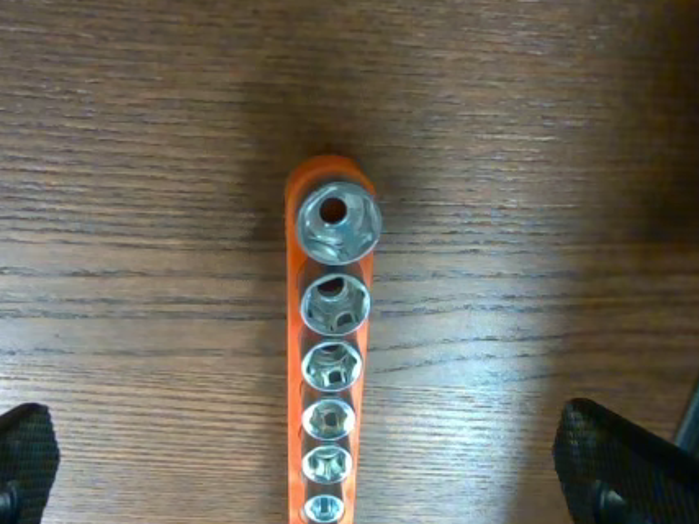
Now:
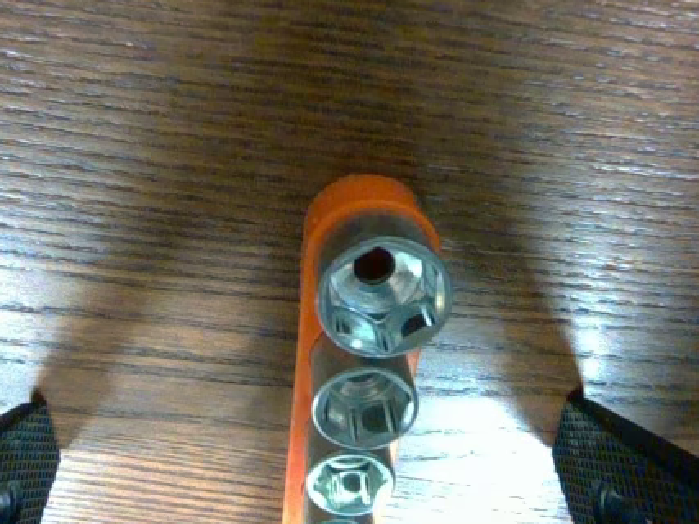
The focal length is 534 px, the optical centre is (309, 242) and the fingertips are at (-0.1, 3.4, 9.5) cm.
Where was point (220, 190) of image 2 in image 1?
[225, 174]
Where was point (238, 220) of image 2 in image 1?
[239, 194]
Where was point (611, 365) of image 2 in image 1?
[516, 282]
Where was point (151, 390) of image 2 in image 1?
[184, 331]
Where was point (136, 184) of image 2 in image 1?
[166, 174]
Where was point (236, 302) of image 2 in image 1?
[241, 255]
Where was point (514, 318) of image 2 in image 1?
[440, 251]
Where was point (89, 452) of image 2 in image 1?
[136, 388]
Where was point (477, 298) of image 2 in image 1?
[412, 238]
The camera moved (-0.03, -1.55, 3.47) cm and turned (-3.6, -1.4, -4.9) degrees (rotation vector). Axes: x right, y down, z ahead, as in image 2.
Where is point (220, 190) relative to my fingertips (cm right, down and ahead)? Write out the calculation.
Match in image 1: (225, 174)
Lens distortion: small
Corrected for the turn = (225, 174) rotated by (3.6, 1.4, 4.9) degrees = (245, 133)
Shift in y = 133 - 190 = -57 px
Pixels from centre = 133 - 242 = -109 px
Depth = (focal length * move down - pixels from centre * move ahead) / shift = (534 * (-1.55) - (-109) * 3.47) / (-57) = (-827.7 - (-378.23)) / (-57) = -449.47 / (-57) = 7.9 cm
Right of the camera = (x - centre x) * depth / focal length = (220 - 309) * 7.9 / 534 = -1.3 cm
Down from the camera = (y - centre y) * depth / focal length = (190 - 242) * 7.9 / 534 = -0.8 cm
From the fingertips = (right, down, depth) - fingertips = (-1.3, -0.8, 7.9) - (-0.1, 3.4, 9.5) = (-1.2, -4.2, -1.6) cm
Would closing now pinch that exact spot? no
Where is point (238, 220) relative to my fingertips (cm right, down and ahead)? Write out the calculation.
Match in image 1: (239, 194)
Lens distortion: small
Corrected for the turn = (239, 194) rotated by (3.6, 1.4, 4.9) degrees = (258, 155)
Shift in y = 155 - 220 = -65 px
Pixels from centre = 155 - 242 = -87 px
Depth = (focal length * move down - pixels from centre * move ahead) / shift = (534 * (-1.55) - (-87) * 3.47) / (-65) = (-827.7 - (-301.89)) / (-65) = -525.81 / (-65) = 8.1 cm
Right of the camera = (x - centre x) * depth / focal length = (238 - 309) * 8.1 / 534 = -1.1 cm
Down from the camera = (y - centre y) * depth / focal length = (220 - 242) * 8.1 / 534 = -0.3 cm
From the fingertips = (right, down, depth) - fingertips = (-1.1, -0.3, 8.1) - (-0.1, 3.4, 9.5) = (-1.0, -3.7, -1.4) cm
Would closing now pinch that exact spot? no
